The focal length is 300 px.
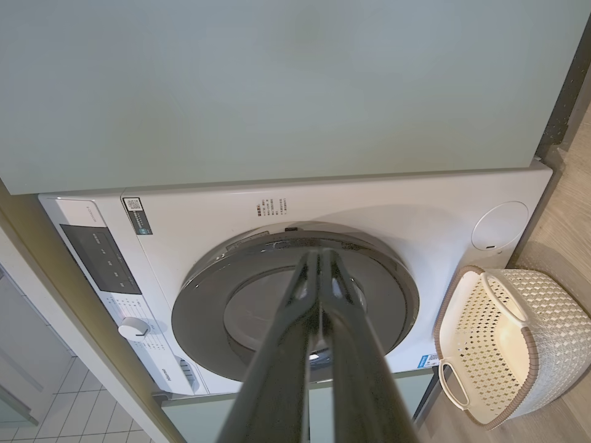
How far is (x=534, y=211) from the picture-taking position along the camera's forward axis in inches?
21.02

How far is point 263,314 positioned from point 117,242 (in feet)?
0.945

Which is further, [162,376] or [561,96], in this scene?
[162,376]

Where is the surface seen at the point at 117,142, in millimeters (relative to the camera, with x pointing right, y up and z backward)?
(-225, 100, -398)

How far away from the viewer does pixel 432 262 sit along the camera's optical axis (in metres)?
0.563

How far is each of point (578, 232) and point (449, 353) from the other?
14.71 inches

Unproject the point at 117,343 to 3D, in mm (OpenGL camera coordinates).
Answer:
(-400, -276, -705)

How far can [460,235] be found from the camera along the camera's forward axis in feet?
1.732

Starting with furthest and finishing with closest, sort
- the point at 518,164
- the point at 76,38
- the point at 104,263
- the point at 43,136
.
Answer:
the point at 104,263
the point at 518,164
the point at 43,136
the point at 76,38

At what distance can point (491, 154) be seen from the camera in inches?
17.22

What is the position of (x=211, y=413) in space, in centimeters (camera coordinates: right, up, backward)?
(-23.6, -54.1, -86.0)

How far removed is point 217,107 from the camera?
1.256 ft

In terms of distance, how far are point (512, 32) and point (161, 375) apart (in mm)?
949

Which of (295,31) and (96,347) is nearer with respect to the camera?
(295,31)

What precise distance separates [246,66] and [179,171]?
16.6 centimetres

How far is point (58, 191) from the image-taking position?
430mm

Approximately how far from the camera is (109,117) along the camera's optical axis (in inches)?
14.93

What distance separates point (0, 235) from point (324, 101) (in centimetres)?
49.6

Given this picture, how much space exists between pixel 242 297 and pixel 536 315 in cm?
48.2

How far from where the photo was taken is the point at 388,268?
50.2cm

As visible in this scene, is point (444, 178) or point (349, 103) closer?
point (349, 103)

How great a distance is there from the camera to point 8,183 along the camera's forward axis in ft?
1.366

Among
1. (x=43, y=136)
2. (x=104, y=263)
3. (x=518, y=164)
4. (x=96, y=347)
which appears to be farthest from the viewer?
(x=96, y=347)
